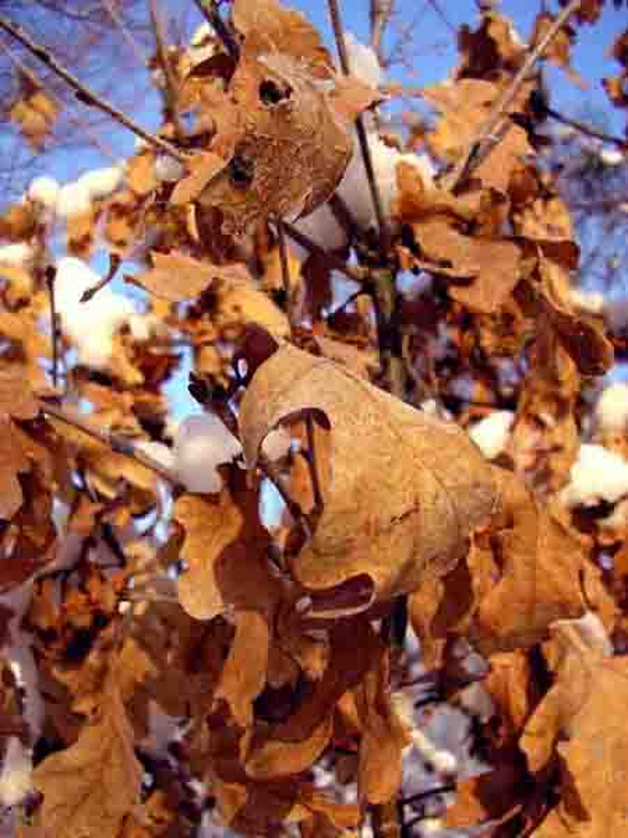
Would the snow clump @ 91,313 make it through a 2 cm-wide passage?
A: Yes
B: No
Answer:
B
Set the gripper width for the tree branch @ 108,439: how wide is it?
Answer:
0.5 cm
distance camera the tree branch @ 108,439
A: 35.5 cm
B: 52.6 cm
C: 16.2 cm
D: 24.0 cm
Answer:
B
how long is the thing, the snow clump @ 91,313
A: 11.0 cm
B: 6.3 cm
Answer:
B
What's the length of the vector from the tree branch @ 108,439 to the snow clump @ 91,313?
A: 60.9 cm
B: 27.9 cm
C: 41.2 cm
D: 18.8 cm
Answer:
B
